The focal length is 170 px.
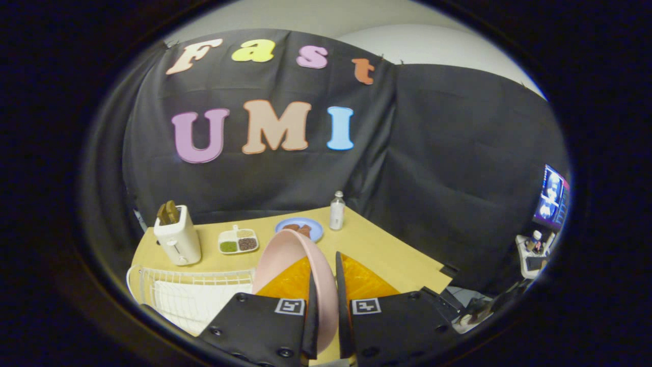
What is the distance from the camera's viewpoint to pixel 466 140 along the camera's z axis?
670mm

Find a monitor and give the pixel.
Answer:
(552, 196)

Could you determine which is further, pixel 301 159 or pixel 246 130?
pixel 301 159

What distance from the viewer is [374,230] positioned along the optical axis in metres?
0.747

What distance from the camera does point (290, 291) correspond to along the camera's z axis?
0.079 m

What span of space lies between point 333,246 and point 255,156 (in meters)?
0.613

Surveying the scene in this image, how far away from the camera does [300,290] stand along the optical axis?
0.081m

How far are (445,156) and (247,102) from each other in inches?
44.70

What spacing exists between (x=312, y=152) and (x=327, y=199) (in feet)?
1.117

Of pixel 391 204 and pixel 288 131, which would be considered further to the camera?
pixel 391 204

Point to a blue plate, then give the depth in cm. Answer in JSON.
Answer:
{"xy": [317, 232], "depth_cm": 69.1}

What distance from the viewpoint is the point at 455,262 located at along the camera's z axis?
73.5 centimetres

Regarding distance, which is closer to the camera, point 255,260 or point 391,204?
point 255,260

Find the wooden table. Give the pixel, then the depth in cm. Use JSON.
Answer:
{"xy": [387, 255], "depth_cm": 55.9}

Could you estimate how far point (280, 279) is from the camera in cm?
9.3

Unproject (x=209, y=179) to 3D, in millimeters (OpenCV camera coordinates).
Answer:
(-613, -64, 687)

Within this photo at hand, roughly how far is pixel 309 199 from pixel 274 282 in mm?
916

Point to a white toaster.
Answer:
(175, 237)

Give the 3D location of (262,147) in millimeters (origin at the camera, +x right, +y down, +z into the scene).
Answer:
(-338, -250, 762)

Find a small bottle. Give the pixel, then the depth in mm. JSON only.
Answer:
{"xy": [336, 210], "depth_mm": 706}

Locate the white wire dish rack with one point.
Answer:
(188, 293)

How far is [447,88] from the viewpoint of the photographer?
0.651 meters

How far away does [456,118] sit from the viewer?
687 mm
